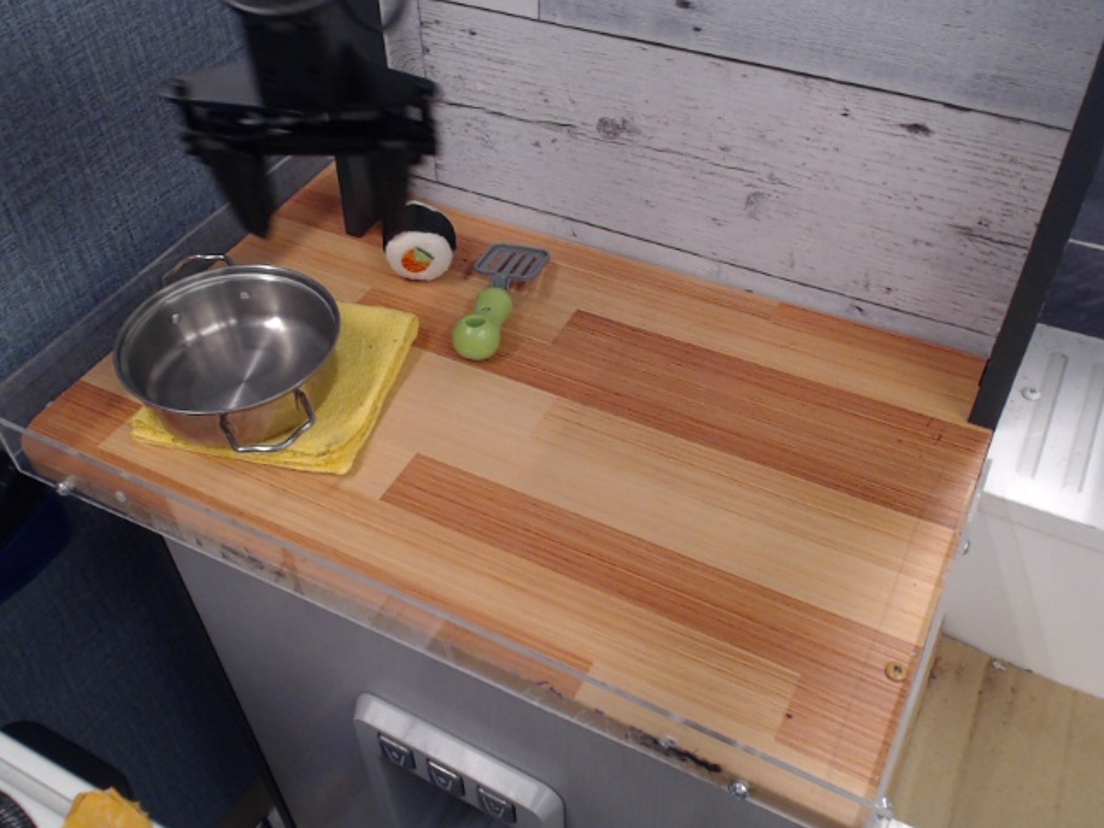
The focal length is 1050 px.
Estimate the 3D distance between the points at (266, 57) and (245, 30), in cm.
1.2
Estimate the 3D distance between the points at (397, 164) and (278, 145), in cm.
4.8
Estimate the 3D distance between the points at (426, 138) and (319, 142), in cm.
4.2
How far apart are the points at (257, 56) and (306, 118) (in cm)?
2.8
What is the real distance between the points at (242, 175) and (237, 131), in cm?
1.7
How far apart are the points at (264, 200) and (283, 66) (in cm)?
8.0
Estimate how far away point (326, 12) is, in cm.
36.0
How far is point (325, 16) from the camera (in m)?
0.368
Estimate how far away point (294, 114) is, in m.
0.391
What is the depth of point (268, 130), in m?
0.411
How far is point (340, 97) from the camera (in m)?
0.396
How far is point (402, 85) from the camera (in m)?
0.402
